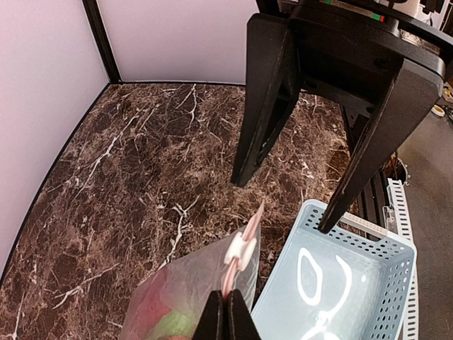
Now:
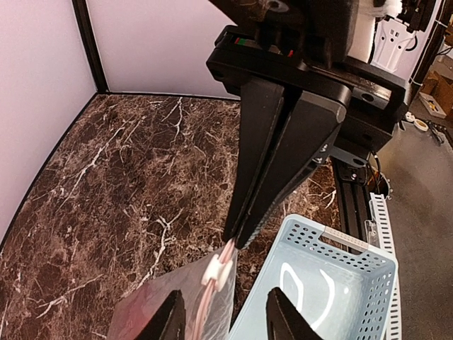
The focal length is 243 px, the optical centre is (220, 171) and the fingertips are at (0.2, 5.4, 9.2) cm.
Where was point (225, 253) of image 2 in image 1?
[249, 230]
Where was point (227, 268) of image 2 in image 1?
[251, 247]
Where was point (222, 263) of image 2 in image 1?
[246, 241]
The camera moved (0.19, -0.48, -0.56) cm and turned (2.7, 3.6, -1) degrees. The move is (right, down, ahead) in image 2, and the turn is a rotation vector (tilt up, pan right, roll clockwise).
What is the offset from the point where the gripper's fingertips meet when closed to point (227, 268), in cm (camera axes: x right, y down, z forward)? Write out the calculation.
Match in image 1: (251, 247)
Lens distortion: small
Without the rotation = (251, 247) rotated by (-2.7, -3.6, 1) degrees = (235, 260)
Shift in x = 235 - 227 = 8 px, too small to triangulate
Estimated depth ≈ 10.4 cm
Right of the camera ≈ 0.3 cm
Down from the camera ≈ 4.4 cm
From the fingertips = (right, down, depth) - fingertips = (0.3, 4.4, 10.4) - (0.2, 5.4, 9.2) = (0.1, -1.0, 1.2) cm
Between the fingers? maybe
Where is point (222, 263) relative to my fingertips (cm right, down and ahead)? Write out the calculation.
Match in image 1: (246, 241)
Lens distortion: small
Without the rotation = (246, 241) rotated by (-2.7, -3.6, 1) degrees = (230, 254)
Shift in y = 254 - 263 = -9 px, too small to triangulate
Estimated depth ≈ 10.3 cm
Right of the camera ≈ 0.1 cm
Down from the camera ≈ 4.1 cm
From the fingertips = (right, down, depth) - fingertips = (0.1, 4.1, 10.3) - (0.2, 5.4, 9.2) = (-0.1, -1.3, 1.1) cm
Between the fingers? maybe
